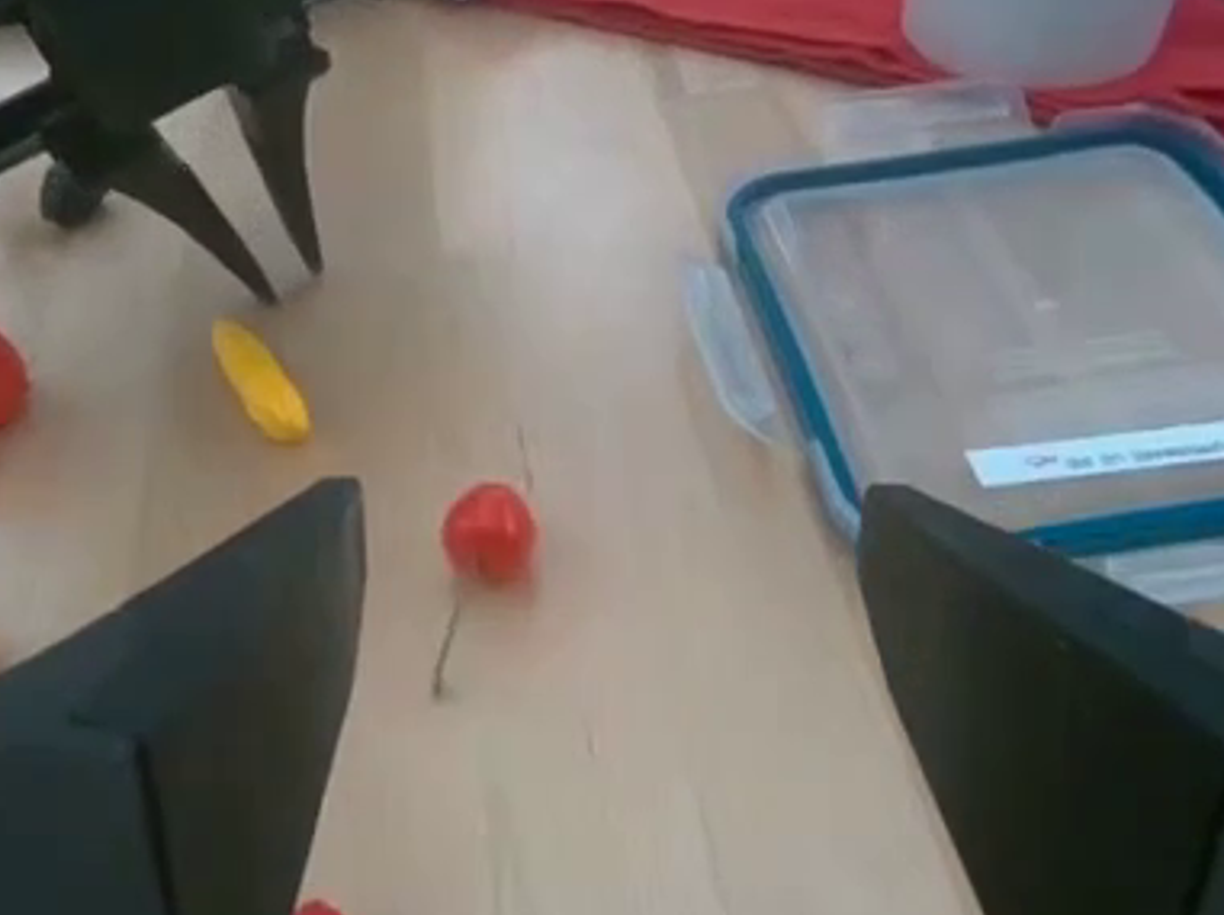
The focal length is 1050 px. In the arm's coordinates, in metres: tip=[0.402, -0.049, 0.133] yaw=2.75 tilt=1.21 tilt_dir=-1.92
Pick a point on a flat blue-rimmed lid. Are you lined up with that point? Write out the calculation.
Flat blue-rimmed lid: pixel (1036, 338)
Where the gripper would land, going straight down: below the picture
Gap right in the picture ≈ 0.133 m
Gap up in the picture ≈ 0.173 m
Picture right, in the arm's axes = (cos(yaw), sin(yaw)) = (cos(2.75), sin(2.75)) = (-0.924, 0.382)
Picture up, in the arm's axes = (-sin(yaw), cos(yaw)) = (-0.382, -0.924)
Move = gap right · picture right + gap up · picture up = 0.133 · (-0.924, 0.382) + 0.173 · (-0.382, -0.924) = (-0.189, -0.109) m
New position = tip + move = (0.402, -0.049) + (-0.189, -0.109) = (0.213, -0.158) m
Distance to move = √((-0.189)² + (-0.109)²) = 0.218 m
Lined up (within 0.02 m)? 0.218 ≥ 0.02, so no
